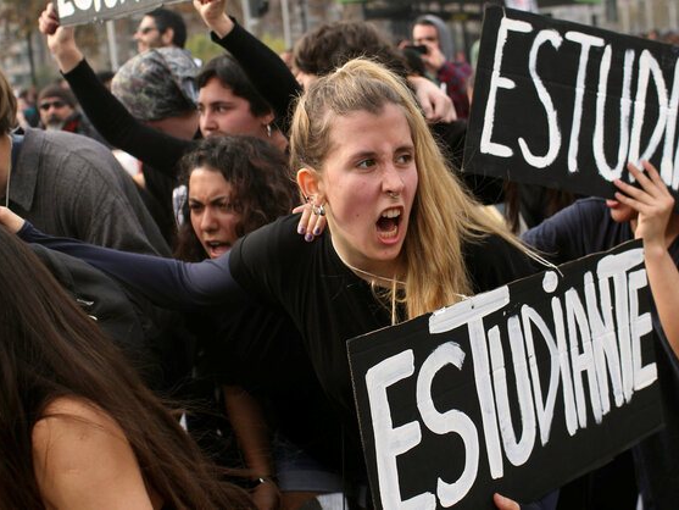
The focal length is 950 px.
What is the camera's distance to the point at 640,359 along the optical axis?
239cm

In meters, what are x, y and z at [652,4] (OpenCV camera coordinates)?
(23.56, -18.84, 71.51)

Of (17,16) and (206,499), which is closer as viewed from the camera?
(206,499)

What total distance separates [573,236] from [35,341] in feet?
5.68

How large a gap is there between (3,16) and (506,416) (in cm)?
2898

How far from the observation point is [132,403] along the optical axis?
187 cm

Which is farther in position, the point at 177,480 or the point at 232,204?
the point at 232,204

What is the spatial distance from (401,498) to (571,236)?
131cm

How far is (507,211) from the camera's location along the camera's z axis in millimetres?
4094

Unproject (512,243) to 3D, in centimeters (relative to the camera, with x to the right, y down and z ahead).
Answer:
(42, -3, 229)

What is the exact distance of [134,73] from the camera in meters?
4.05

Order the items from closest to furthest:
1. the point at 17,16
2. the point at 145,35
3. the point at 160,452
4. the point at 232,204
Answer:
the point at 160,452 < the point at 232,204 < the point at 145,35 < the point at 17,16

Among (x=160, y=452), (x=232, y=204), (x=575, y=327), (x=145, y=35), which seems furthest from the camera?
(x=145, y=35)

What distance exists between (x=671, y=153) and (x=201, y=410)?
58.9 inches

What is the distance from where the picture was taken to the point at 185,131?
424 centimetres

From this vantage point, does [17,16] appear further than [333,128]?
Yes

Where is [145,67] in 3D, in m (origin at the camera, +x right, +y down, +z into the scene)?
(-0.82, -0.79, 4.06)

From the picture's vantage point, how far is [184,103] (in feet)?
13.6

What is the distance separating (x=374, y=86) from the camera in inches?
86.8

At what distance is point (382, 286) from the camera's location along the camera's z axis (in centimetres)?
224

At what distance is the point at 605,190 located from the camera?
2579mm

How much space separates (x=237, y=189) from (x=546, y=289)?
1102 millimetres

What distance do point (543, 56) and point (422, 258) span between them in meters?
0.73
